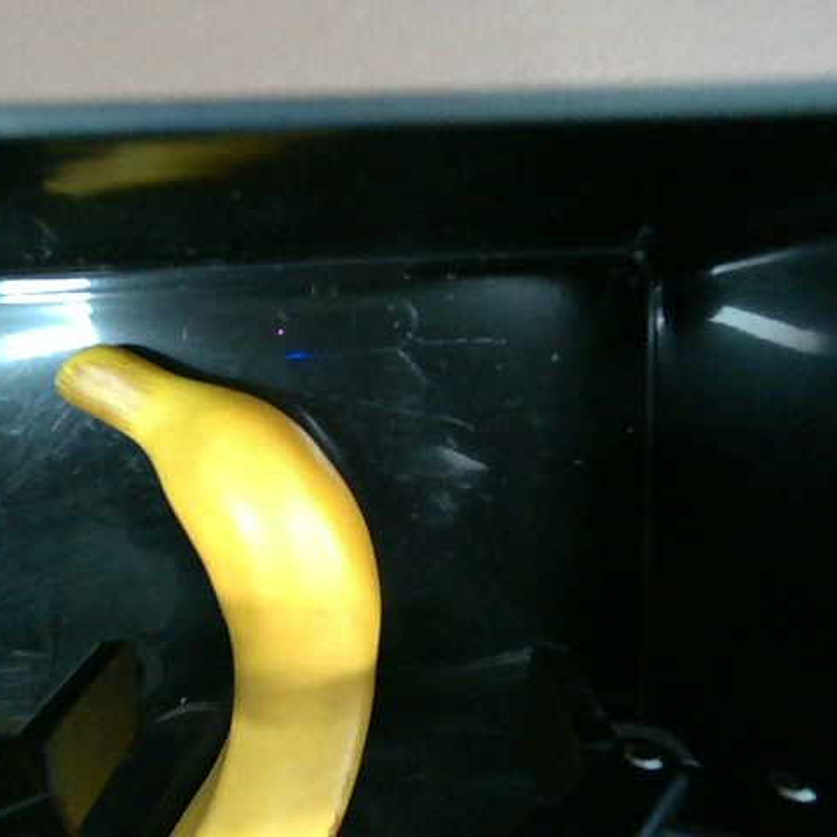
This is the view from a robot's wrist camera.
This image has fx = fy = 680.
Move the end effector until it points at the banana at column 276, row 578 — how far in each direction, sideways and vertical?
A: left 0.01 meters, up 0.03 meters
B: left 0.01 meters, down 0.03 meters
A
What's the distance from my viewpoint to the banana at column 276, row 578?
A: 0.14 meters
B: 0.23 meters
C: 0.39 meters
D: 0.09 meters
A
